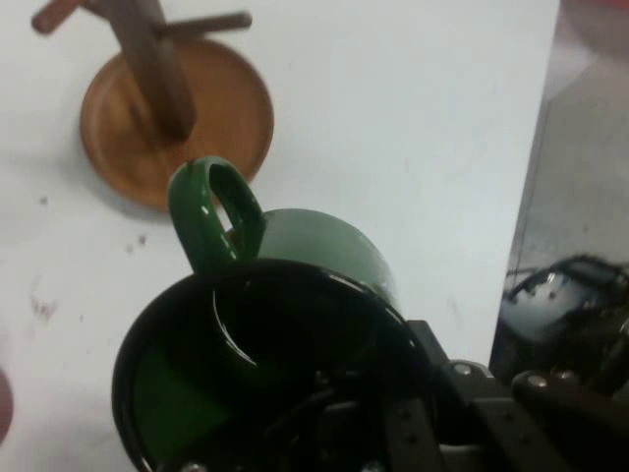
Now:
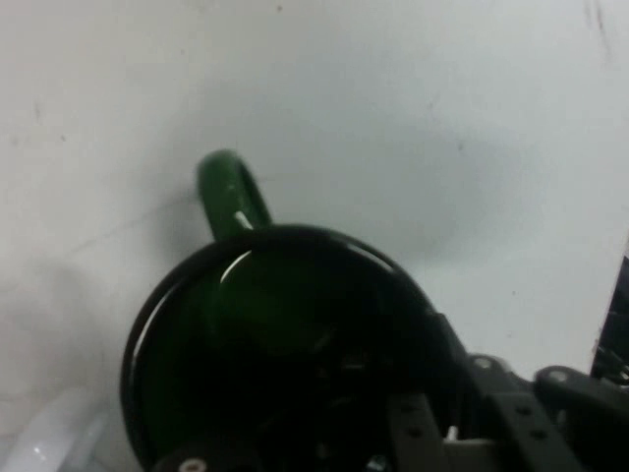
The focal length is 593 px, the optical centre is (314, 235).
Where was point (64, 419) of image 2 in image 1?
out of view
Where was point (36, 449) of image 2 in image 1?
out of view
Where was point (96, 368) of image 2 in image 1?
out of view
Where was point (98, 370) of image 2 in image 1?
out of view
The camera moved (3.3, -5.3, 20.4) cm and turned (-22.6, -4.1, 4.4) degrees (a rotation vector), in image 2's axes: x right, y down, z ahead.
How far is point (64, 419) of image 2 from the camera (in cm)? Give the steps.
Match in image 1: out of view, so can't triangulate
Estimated depth: about 20.4 cm
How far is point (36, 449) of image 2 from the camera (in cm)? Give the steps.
Match in image 1: out of view, so can't triangulate
Estimated depth: about 18.8 cm
